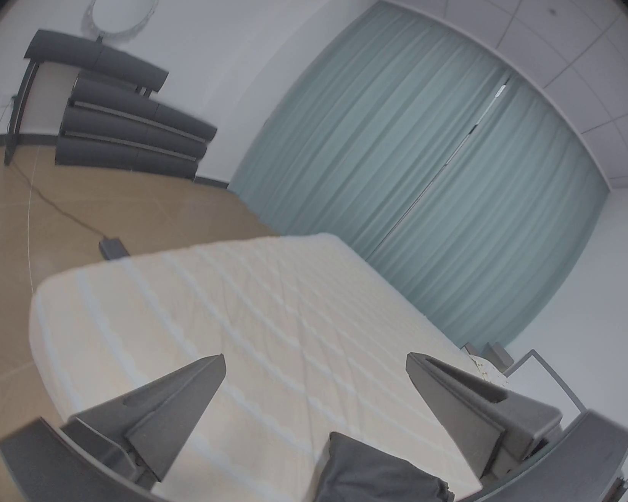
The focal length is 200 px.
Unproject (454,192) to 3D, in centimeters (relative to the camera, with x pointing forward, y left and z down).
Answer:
(136.7, -113.7, -49.1)

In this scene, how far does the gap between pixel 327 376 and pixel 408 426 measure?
9.16 inches

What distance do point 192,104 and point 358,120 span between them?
1366 mm

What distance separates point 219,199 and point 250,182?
405 mm

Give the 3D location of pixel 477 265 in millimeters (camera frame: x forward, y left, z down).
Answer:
(1369, -1373, 101)

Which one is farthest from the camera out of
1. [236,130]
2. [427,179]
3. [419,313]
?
[236,130]

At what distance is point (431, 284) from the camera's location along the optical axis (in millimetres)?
1520

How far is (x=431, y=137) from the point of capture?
4.483ft

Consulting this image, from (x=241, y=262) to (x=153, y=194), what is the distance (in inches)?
48.27

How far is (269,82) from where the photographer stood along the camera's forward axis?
1483 millimetres

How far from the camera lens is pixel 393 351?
0.55 m

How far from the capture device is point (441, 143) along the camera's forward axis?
1.35m

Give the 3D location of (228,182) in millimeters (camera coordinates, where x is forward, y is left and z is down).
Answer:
(2059, 953, -778)

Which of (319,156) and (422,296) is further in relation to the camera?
(319,156)

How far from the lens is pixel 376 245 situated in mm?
1642

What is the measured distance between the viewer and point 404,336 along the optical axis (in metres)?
0.71

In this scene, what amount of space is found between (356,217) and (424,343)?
1.14 meters

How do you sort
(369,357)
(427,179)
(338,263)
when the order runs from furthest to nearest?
(427,179) > (338,263) > (369,357)

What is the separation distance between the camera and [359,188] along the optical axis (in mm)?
1632

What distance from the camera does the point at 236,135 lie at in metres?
1.69

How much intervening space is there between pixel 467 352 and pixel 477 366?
1.140ft

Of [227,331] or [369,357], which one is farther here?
[369,357]

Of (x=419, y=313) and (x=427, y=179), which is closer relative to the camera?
(x=419, y=313)
